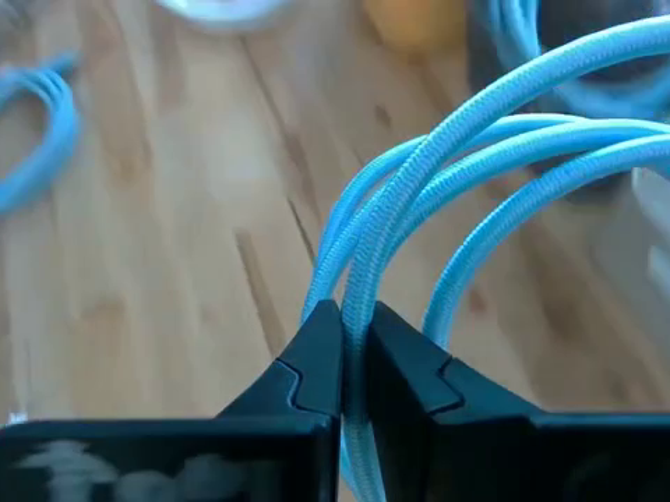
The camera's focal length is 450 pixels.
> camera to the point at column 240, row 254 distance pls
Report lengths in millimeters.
About 304 millimeters.
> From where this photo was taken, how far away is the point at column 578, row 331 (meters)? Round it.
That's 0.25 meters.
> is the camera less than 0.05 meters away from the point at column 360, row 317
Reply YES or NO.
NO
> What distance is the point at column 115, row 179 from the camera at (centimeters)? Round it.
The camera is 34 centimeters from the point at column 115, row 179.
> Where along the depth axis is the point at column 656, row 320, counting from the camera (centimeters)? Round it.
23 centimeters, roughly.
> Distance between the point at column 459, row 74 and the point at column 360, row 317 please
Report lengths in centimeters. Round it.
I'd say 28 centimeters.
